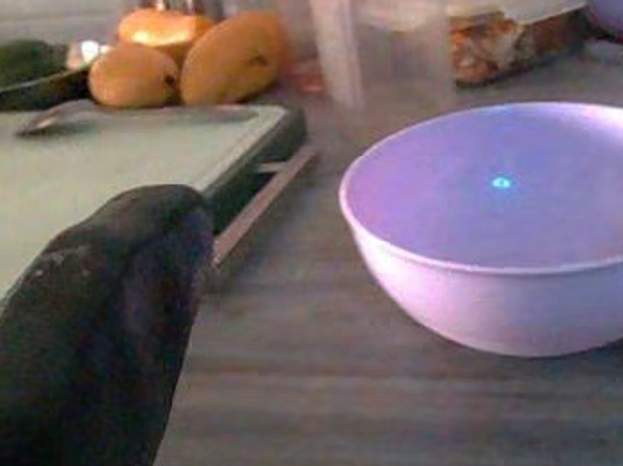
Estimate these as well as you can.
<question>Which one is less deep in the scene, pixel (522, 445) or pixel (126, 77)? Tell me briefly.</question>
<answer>Pixel (522, 445) is nearer the lens.</answer>
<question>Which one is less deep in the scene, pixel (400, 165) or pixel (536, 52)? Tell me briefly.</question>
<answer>Pixel (400, 165) is nearer the lens.</answer>
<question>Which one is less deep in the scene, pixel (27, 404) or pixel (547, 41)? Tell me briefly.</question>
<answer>Pixel (27, 404) is nearer the lens.</answer>
